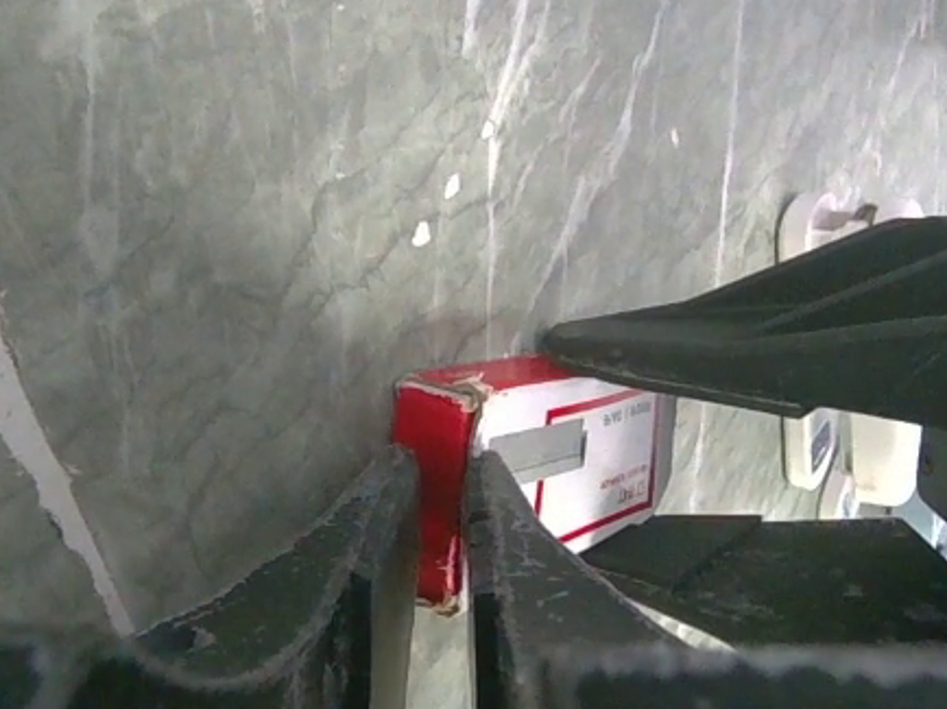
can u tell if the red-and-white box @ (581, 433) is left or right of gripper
right

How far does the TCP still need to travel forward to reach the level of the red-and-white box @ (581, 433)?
~0.7 inches

